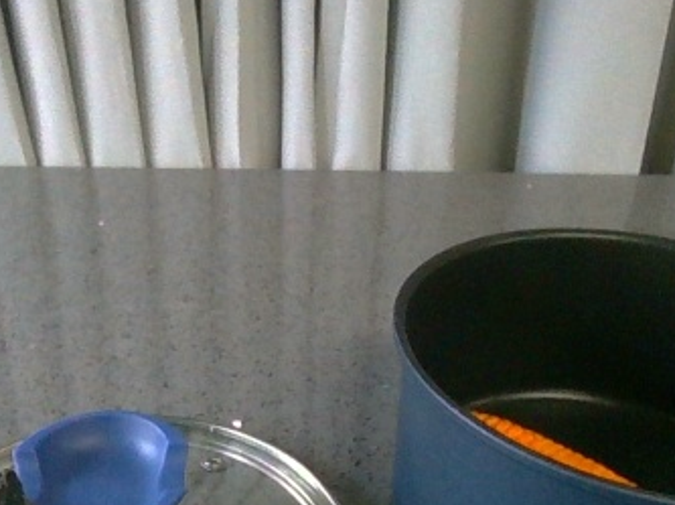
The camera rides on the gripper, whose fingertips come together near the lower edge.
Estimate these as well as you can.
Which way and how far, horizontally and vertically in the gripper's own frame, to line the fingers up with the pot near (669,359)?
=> right by 16.2 cm, down by 12.4 cm
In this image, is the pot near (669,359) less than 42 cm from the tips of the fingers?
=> yes
